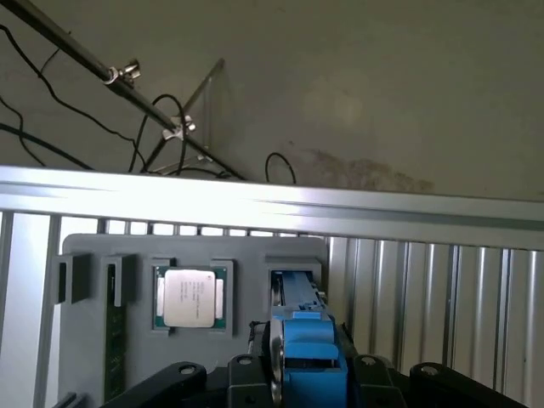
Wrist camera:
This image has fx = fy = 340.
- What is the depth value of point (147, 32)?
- 115.4 cm.
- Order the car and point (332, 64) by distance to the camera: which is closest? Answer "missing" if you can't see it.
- missing
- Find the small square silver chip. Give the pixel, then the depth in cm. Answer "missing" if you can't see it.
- (189, 298), 24.7 cm
